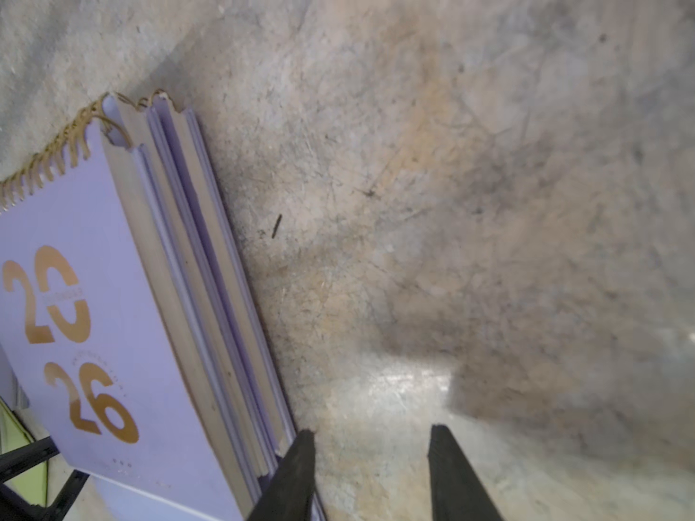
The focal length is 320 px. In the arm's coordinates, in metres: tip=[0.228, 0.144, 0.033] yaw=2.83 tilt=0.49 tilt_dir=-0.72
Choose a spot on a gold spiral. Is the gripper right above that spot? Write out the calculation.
Gold spiral: at (4, 194)
Spot straight below the gripper: (396, 403)
Gap right in the picture ~ -0.143 m
Gap up in the picture ~ 0.068 m
Picture right, in the arm's axes = (cos(yaw), sin(yaw)) = (cos(2.83), sin(2.83)) = (-0.952, 0.307)
Picture up, in the arm's axes = (-sin(yaw), cos(yaw)) = (-0.307, -0.952)
Move = gap right * picture right + gap up * picture up = -0.143 * (-0.952, 0.307) + 0.068 * (-0.307, -0.952) = (0.115, -0.109) m
Goal = tip + move = (0.228, 0.144) + (0.115, -0.109) = (0.343, 0.035) m
Length of the move = sqrt(0.115**2 + (-0.109)**2) = 0.158 m
Lined up (within 0.02 m)? 0.158 >= 0.02, so no
